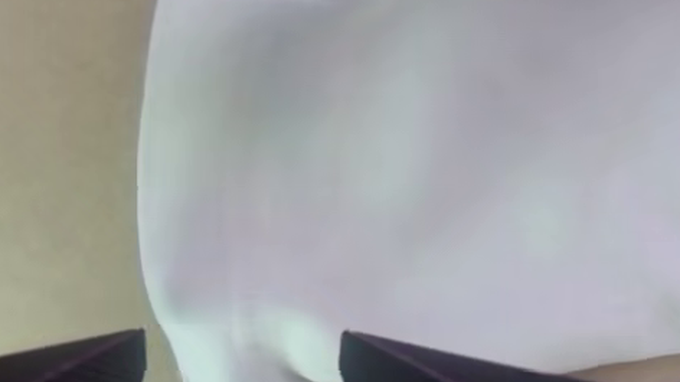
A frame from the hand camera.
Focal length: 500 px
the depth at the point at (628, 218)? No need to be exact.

7 inches.

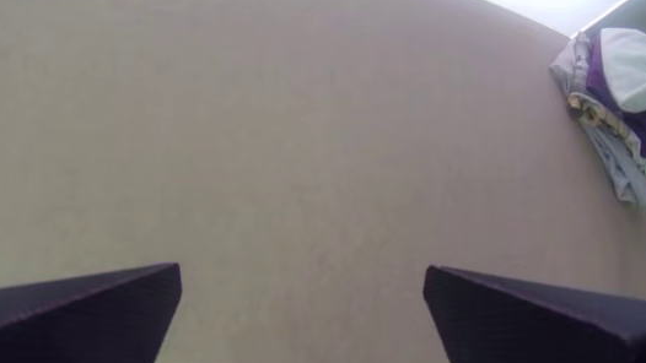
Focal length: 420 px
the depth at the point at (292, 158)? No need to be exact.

14 inches.

